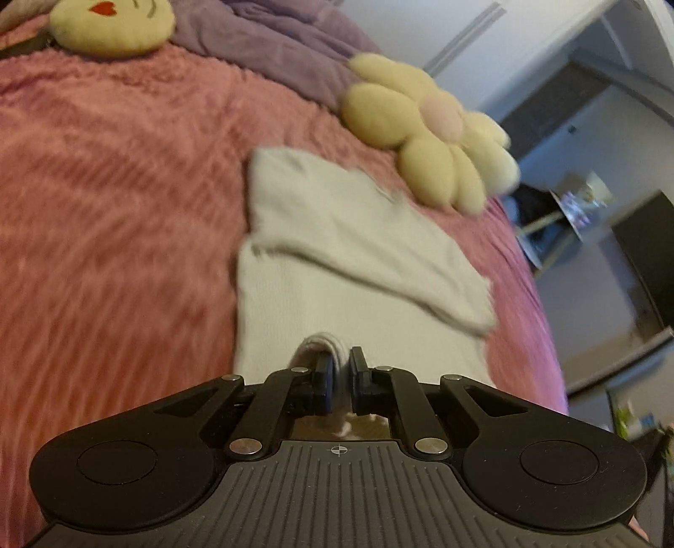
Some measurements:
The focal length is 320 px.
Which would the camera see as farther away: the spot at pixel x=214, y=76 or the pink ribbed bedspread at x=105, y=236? spot at pixel x=214, y=76
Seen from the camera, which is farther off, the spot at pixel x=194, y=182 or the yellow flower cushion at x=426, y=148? yellow flower cushion at x=426, y=148
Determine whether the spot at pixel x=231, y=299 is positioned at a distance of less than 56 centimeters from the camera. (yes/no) yes
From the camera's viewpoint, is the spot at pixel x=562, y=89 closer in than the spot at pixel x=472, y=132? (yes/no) no
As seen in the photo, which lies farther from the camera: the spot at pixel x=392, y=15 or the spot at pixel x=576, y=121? spot at pixel x=576, y=121
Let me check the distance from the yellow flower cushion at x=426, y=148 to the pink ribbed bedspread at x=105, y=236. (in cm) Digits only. 61
